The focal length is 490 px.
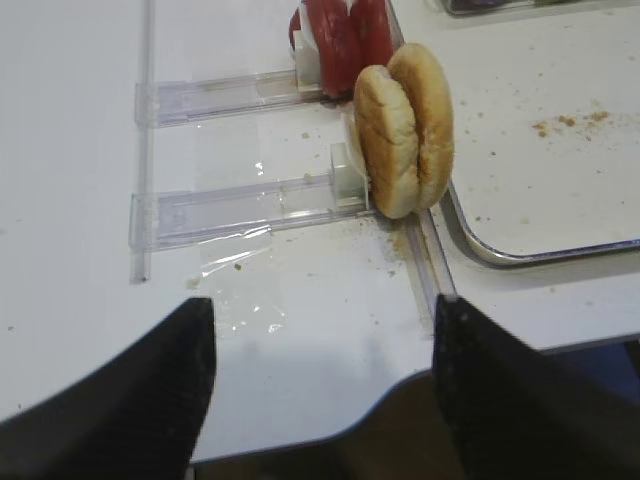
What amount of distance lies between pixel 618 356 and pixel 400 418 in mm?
131

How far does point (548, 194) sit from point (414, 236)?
9.2cm

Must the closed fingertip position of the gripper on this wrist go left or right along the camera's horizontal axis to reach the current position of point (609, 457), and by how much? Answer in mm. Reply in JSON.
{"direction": "right", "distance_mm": 31}

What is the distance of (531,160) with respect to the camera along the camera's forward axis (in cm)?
33.1

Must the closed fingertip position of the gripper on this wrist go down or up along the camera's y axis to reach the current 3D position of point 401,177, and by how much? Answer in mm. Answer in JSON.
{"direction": "up", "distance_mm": 48}

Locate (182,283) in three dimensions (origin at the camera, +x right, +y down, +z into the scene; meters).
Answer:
(-0.083, 0.040, 0.294)

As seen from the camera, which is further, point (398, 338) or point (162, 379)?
point (398, 338)

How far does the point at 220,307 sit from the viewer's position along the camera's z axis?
286mm

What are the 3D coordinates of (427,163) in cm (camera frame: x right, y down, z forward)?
(5.3, -2.7, 24.3)

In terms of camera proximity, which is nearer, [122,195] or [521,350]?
[521,350]

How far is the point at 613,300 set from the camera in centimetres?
28.4

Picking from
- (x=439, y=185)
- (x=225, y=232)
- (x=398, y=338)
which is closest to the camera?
(x=439, y=185)

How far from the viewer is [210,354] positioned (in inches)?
4.52

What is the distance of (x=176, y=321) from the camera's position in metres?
0.102

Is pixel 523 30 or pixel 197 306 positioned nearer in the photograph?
pixel 197 306

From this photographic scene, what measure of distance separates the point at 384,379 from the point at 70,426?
21.8 cm

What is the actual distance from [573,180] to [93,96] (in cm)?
34.8

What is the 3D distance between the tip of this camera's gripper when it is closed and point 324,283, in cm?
17.2

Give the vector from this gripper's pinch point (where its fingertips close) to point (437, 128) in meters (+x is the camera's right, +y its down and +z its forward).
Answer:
(0.054, -0.070, 0.112)

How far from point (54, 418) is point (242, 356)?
0.210 metres

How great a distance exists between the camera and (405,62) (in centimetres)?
25.6

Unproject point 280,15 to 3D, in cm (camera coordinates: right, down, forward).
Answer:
(-3.5, -17.1, 41.8)

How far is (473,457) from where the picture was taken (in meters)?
0.096

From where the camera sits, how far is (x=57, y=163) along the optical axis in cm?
34.3

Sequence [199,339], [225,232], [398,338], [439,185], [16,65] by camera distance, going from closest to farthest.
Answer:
[199,339] → [439,185] → [398,338] → [225,232] → [16,65]

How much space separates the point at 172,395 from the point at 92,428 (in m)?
0.027

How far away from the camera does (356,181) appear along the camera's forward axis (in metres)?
0.291
